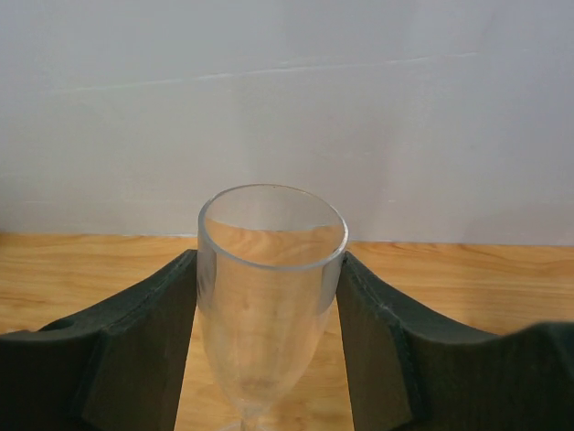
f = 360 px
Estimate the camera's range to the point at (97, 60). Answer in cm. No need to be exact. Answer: 21 centimetres
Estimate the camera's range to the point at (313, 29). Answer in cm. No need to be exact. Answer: 18 centimetres
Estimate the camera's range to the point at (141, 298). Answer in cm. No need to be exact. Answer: 9 centimetres
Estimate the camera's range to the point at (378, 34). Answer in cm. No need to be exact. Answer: 18 centimetres
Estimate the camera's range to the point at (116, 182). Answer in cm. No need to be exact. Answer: 35 centimetres
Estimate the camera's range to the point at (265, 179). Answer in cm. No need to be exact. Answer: 31 centimetres
